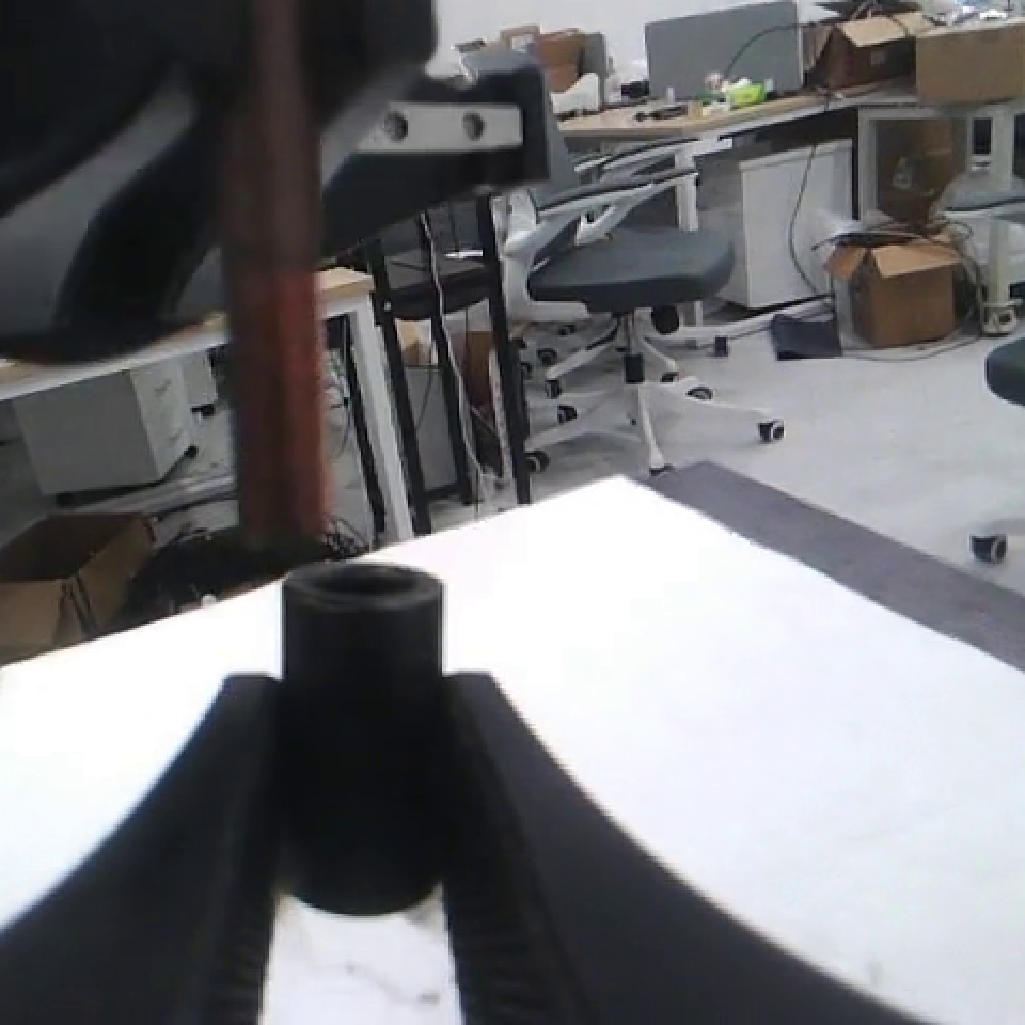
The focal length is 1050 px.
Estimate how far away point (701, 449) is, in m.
2.591
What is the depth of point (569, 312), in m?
2.457
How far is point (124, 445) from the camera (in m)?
2.947
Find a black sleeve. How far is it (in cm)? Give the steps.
Position in the image: (361, 737)
Opposite edges: (363, 562), (363, 915)
Size in the image = 915 - 562 = 353 px
True size ≈ 3.6 cm
Distance from the camera = focal length * true size / size in the image = 1050 * 3.6 / 353 = 10.7 cm
